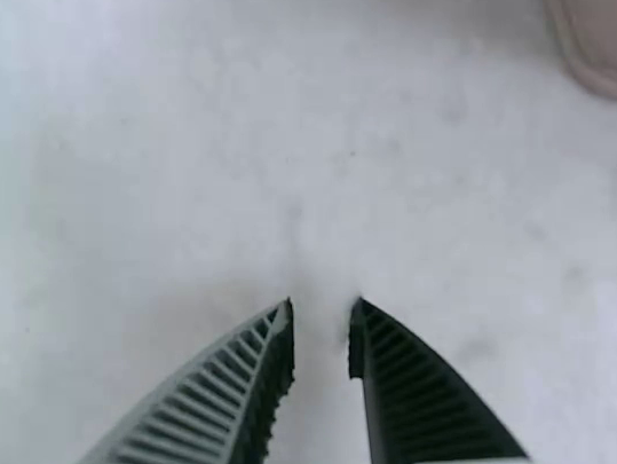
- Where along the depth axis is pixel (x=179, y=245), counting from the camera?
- The distance from the camera to pixel (x=179, y=245) is 16.6 centimetres.
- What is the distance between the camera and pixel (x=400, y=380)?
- Pixel (x=400, y=380) appears at a camera distance of 11.0 centimetres.
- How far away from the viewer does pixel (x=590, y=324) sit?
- From where the picture was taken, pixel (x=590, y=324) is about 14.9 centimetres away.
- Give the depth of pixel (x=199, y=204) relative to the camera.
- Along the camera's viewing axis, pixel (x=199, y=204) is 16.6 centimetres out.
